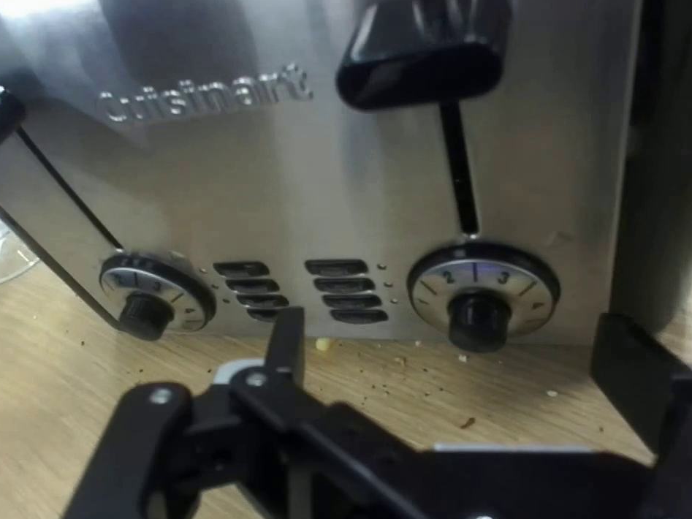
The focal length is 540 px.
Depth of the spot at pixel column 397, row 70 from the viewer? Report lengths in mm. Digits only.
104

Depth of the spot at pixel column 679, row 104 from the viewer? Report lengths in mm. Digits only.
122

Depth of the spot at pixel column 6, row 292 from the viewer? Report lengths in mm. Digits only.
352

Depth of the spot at pixel column 259, row 330 from the viewer? Report lengths in mm. Digits only.
246

